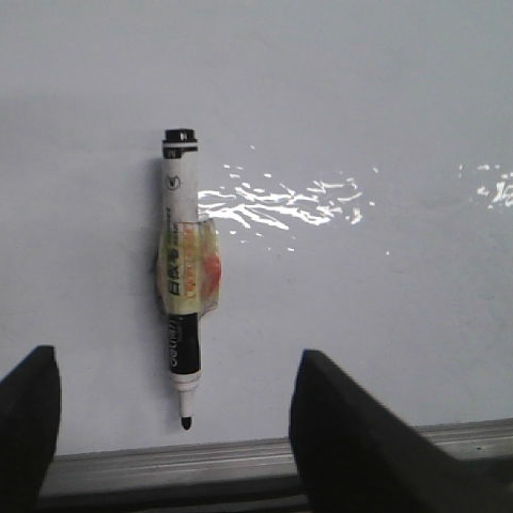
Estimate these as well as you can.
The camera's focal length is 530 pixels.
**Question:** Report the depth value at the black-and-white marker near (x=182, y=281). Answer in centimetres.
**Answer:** Roughly 22.8 centimetres.

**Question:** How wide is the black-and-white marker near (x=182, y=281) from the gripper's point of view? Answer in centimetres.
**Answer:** It's about 1.4 centimetres across.

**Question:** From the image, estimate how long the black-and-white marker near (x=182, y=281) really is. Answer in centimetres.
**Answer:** 13.6 centimetres or so.

